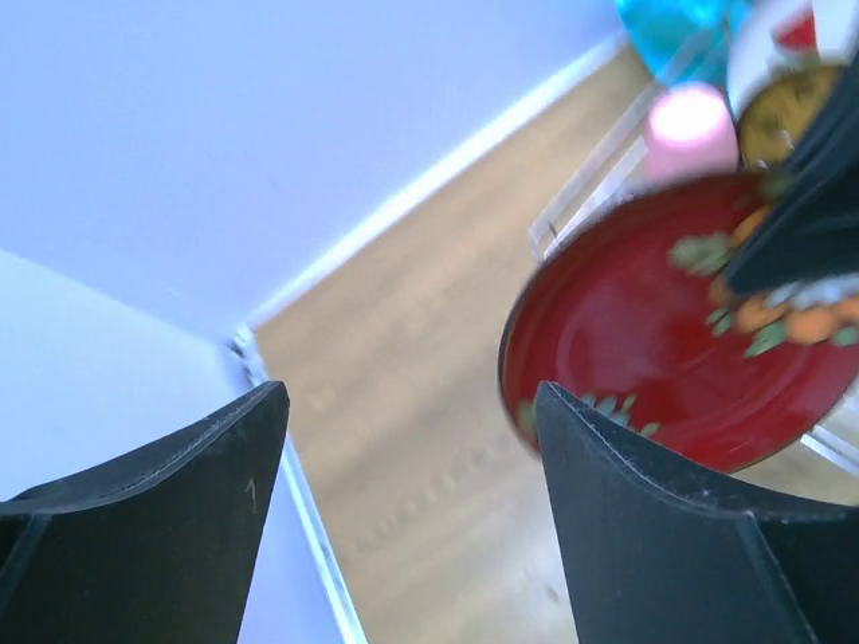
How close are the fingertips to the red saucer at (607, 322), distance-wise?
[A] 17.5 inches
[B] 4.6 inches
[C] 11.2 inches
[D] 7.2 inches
B

